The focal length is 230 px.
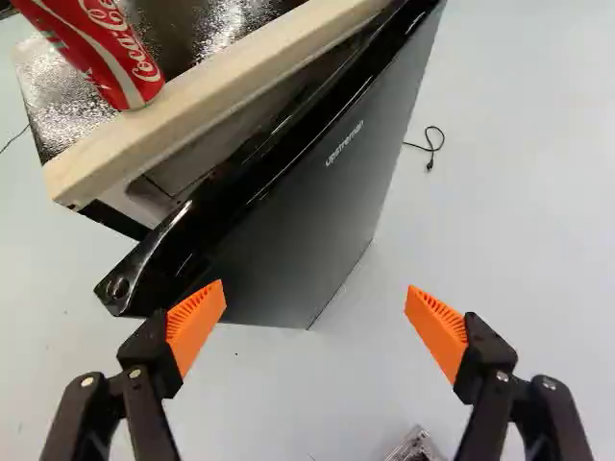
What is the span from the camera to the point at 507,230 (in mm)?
973

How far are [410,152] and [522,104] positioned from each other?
2.323 ft

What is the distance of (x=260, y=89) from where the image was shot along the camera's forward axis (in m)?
0.238

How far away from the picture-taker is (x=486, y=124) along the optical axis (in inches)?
46.99

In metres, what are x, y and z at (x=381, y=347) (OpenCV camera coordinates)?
(0.236, 0.391, 0.836)

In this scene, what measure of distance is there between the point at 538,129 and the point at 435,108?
52.0 cm

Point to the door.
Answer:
[307, 212]

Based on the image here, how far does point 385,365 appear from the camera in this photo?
81.2cm

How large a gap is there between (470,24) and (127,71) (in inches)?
89.36

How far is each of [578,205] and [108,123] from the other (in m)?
1.553

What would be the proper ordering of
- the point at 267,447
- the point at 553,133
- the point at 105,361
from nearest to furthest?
the point at 267,447 < the point at 105,361 < the point at 553,133

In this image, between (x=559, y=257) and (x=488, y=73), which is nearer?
(x=559, y=257)

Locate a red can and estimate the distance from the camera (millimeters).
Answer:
(120, 53), 174 millimeters

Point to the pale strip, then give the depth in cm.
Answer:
(222, 86), 21.3 cm

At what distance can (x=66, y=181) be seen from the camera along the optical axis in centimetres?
18.7

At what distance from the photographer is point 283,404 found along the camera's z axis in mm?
756

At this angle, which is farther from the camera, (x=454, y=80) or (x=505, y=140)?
(x=454, y=80)

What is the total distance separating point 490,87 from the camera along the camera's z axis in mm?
1290

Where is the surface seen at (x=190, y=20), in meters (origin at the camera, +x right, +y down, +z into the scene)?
(-0.155, -0.270, 0.275)

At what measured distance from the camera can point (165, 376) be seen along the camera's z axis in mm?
113
